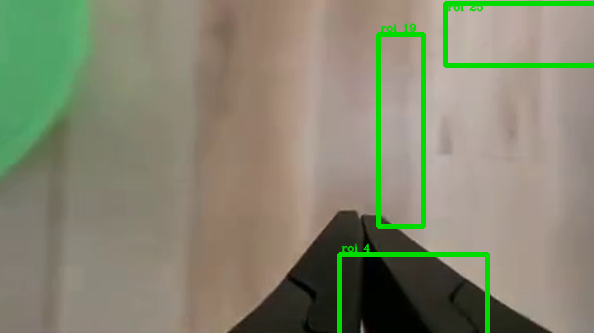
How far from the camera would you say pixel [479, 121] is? 0.199 metres
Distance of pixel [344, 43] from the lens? 0.194 metres
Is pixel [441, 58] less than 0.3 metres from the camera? yes
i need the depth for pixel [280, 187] 0.192 metres
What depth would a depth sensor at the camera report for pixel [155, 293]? 0.187 metres
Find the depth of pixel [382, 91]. 0.196 metres
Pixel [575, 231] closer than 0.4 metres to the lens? yes
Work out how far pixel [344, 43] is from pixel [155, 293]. 0.114 metres
